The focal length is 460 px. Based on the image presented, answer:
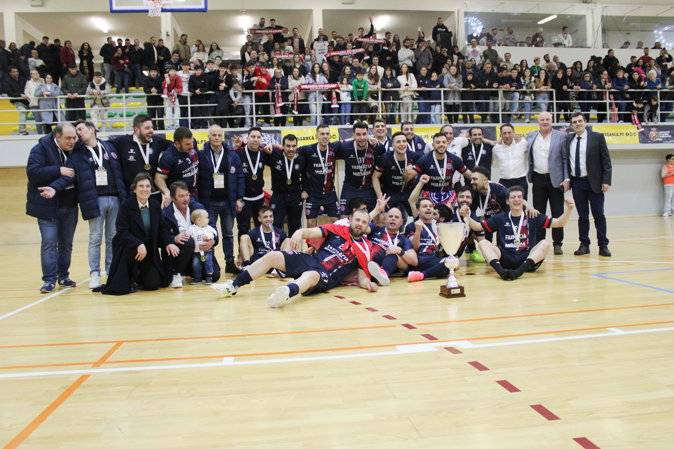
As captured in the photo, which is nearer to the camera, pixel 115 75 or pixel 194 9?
pixel 194 9

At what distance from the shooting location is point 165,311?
427 centimetres

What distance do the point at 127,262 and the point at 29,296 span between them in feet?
3.76

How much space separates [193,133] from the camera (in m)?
11.6

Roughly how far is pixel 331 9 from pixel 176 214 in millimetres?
14441

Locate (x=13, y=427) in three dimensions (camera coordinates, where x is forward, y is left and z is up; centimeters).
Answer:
(204, 145, -91)

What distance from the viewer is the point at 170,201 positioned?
570 cm

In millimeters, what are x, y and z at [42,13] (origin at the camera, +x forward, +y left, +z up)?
(16656, 10727, 7704)

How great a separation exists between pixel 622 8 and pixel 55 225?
67.1ft

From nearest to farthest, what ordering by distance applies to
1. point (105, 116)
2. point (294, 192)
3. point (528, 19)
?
point (294, 192)
point (105, 116)
point (528, 19)

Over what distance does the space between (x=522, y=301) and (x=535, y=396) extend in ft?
7.09

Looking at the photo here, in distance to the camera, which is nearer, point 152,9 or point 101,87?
point 152,9

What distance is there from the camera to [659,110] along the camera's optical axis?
1431 cm

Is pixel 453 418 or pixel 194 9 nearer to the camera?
pixel 453 418

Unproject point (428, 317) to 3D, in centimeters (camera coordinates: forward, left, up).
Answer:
(376, -75, -77)

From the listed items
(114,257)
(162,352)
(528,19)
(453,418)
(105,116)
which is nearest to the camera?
(453,418)

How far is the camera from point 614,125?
13938 mm

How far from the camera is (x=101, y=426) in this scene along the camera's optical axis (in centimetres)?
204

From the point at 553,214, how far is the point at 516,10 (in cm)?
1272

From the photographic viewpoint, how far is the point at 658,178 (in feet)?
48.9

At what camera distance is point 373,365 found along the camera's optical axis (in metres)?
2.70

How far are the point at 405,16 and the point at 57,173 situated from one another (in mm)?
16708

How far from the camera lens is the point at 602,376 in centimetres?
243
